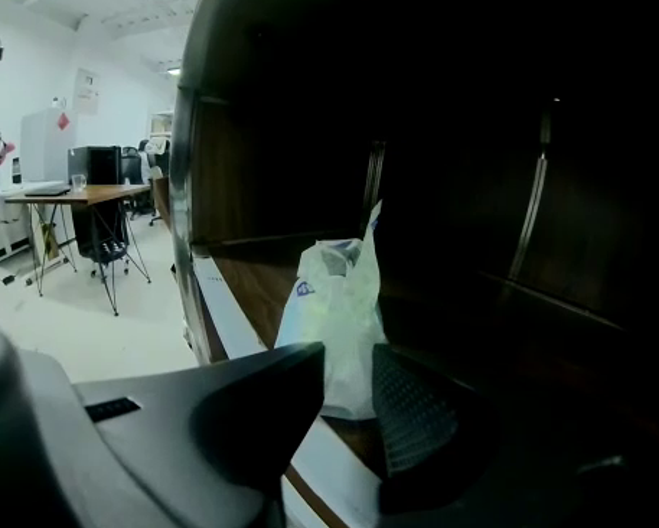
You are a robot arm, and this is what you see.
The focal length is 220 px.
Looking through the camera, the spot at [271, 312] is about 19.1 centimeters away.
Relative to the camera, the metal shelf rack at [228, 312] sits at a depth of 18.9 centimeters.
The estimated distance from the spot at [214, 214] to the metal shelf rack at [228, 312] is 19.7 centimeters.
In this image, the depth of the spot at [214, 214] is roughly 31.8 centimeters.
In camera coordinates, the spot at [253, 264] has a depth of 27.6 centimeters.
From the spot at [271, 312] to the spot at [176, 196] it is 23.4 centimeters.
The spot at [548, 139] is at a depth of 19.7 centimeters.
